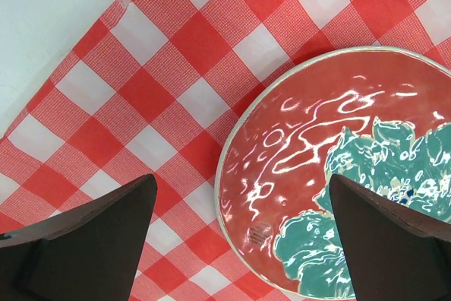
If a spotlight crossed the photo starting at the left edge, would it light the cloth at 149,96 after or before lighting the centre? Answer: before
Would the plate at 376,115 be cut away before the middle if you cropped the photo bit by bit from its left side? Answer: no
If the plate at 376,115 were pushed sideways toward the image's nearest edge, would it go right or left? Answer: right
